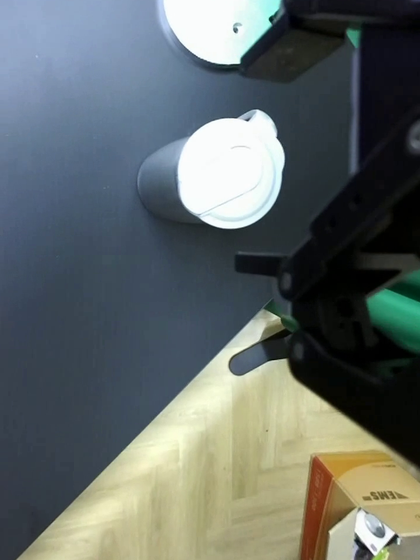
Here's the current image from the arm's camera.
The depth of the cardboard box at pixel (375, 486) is 1.49 m.
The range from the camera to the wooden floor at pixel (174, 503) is 1.49 m.
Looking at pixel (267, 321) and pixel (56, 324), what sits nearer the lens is pixel (56, 324).
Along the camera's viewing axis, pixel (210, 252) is 0.60 m out.
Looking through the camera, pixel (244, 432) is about 1.52 m away.
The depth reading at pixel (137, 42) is 0.52 m.
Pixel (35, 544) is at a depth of 1.38 m.
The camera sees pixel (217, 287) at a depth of 0.61 m.
